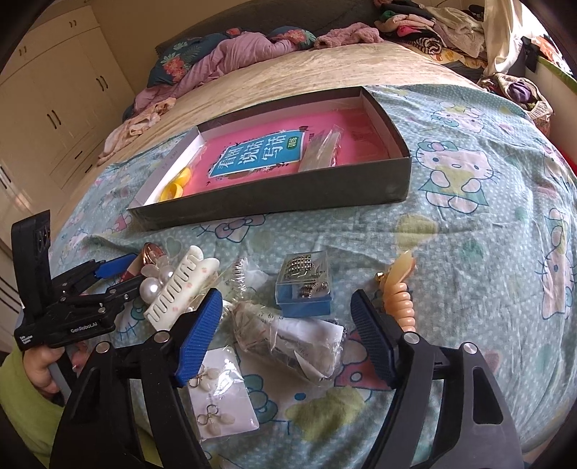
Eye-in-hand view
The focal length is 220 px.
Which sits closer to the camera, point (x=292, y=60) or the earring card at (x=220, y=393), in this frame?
The earring card at (x=220, y=393)
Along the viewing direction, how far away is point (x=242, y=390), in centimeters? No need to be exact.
12 cm
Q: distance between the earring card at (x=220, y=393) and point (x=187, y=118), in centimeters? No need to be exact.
70 cm
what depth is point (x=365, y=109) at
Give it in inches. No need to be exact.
11 in
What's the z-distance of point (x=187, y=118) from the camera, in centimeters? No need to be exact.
56 cm
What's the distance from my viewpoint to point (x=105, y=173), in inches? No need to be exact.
20 in
